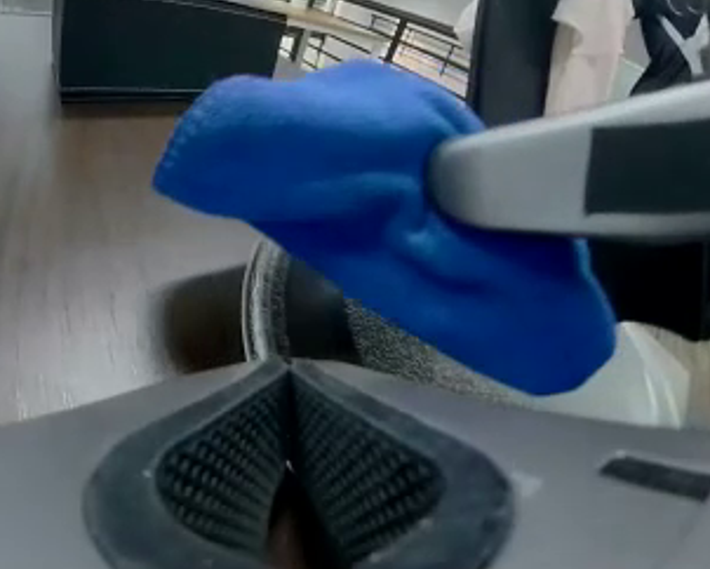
### What's the distance to the cloth seen at <379, 208> from the camera position? (Unit: cm) Number only.
10.3

### What's the distance to the point at <299, 323> from the camera position? (Unit: cm) Number only.
14.6

### What's the distance to the point at <429, 325> from the camera position? (Unit: cm) Number only.
11.7

### What's the distance to the point at <226, 292> from the camera position? (Unit: cm) Number only.
15.0

### What's the distance to the point at <109, 208> from the camera position? (Unit: cm) Number only.
14.8

### What's the distance to the point at <245, 38> from the camera position? (Unit: cm) Number only.
25.6

### If I'm looking through this camera, how far away is the point at <382, 193>? (Unit: cm) Number only.
10.0

